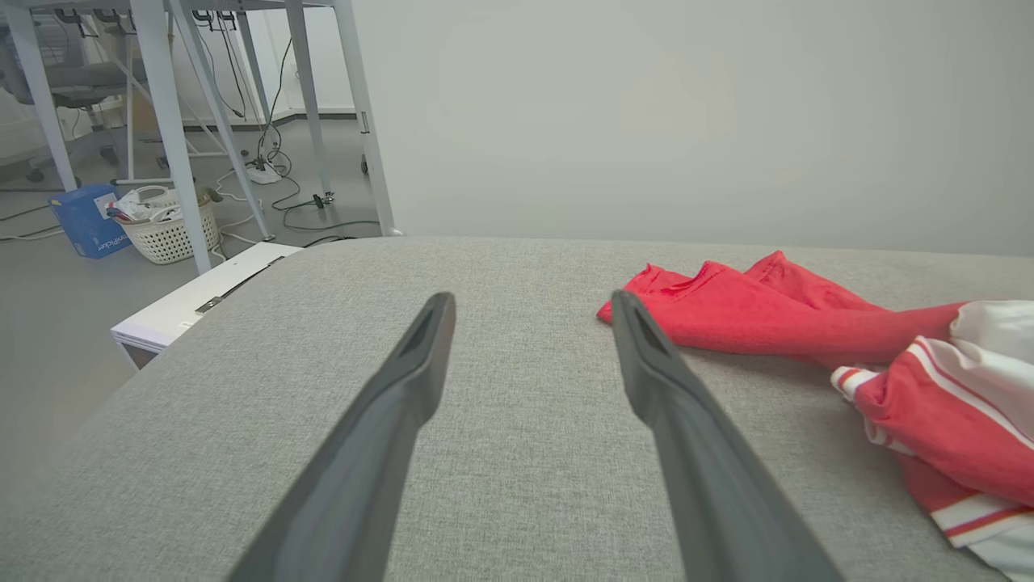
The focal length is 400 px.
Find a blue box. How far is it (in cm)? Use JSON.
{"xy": [94, 233], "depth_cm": 116.3}
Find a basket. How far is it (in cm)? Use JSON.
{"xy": [159, 237], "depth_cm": 111.8}
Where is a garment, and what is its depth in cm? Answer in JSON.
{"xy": [942, 401], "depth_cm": 18.5}
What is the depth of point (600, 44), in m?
0.542
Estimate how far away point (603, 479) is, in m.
0.207
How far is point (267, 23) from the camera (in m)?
2.436
